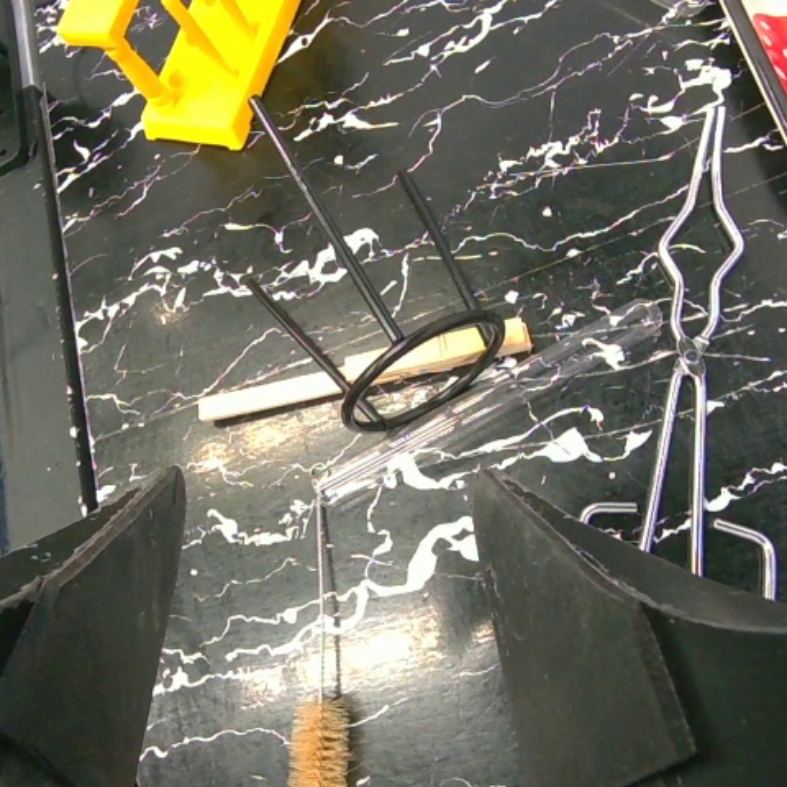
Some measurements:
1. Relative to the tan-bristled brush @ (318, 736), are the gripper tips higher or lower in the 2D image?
higher
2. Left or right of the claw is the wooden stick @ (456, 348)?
right
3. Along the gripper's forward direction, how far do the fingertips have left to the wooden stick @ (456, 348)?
13.5 cm
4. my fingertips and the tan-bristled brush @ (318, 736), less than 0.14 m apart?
no
